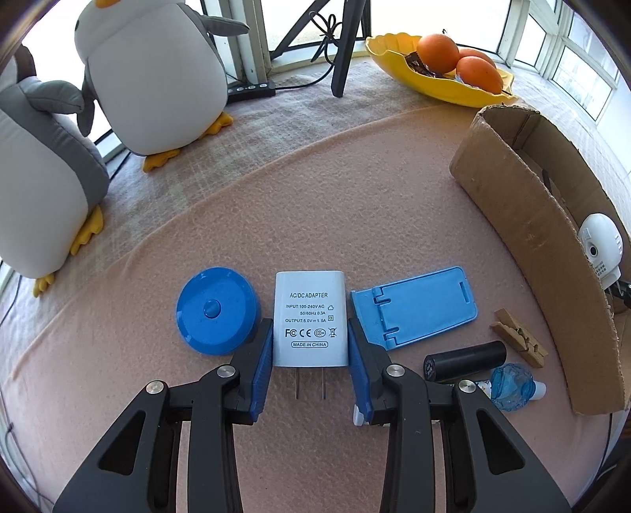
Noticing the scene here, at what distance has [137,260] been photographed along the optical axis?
0.150 m

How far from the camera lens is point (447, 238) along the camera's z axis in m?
0.145

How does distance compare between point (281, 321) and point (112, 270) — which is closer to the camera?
point (281, 321)

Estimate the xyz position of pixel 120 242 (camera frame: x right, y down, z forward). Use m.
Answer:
(-0.163, -0.017, 0.161)

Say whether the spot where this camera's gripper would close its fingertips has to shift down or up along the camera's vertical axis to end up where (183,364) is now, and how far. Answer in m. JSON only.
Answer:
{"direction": "down", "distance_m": 0.025}

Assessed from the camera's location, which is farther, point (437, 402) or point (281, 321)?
point (281, 321)

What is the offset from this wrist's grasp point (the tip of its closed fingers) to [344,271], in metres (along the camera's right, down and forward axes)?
(0.020, -0.030, 0.009)

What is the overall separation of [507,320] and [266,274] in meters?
0.153

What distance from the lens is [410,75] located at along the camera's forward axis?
0.576 ft

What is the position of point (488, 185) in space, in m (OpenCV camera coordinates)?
(0.123, -0.053, 0.129)

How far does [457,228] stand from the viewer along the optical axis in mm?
148

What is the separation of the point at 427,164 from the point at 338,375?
0.172 meters

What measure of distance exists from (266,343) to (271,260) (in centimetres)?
5.9

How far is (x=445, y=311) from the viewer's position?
12.2cm

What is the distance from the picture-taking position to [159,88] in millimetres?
132

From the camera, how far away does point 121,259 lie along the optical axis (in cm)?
15.2

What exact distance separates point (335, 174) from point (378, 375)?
0.141 metres

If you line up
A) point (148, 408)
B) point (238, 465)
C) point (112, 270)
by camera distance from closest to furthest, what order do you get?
point (148, 408) < point (238, 465) < point (112, 270)

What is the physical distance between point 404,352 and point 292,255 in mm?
85

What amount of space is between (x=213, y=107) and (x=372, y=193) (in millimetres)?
168

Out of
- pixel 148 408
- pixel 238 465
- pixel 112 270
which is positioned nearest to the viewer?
pixel 148 408

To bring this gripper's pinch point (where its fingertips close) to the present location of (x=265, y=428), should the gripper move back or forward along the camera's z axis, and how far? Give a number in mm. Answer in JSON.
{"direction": "back", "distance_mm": 25}

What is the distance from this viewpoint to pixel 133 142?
0.161 metres

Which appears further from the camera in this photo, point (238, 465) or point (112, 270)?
point (112, 270)

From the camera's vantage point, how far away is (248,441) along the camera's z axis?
0.336 ft

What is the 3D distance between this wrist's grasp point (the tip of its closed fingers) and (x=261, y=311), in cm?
2.8

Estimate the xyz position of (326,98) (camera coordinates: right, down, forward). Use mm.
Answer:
(17, -177, 219)
